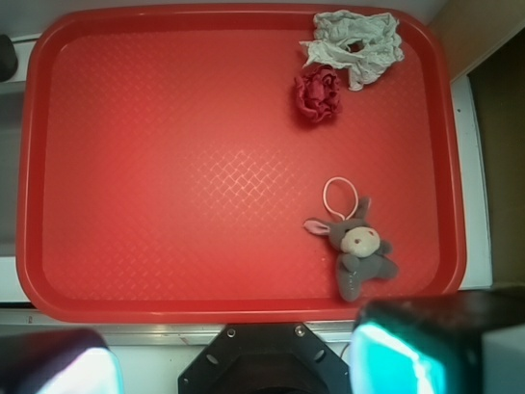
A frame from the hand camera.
Query: Want the crumpled white cloth seen at <355, 43> farther from the image centre? Push it from which side, left or right?
Result: left
Query: Would a person facing the camera need to reach to their right to get the crumpled white cloth seen at <355, 43>?
Result: no
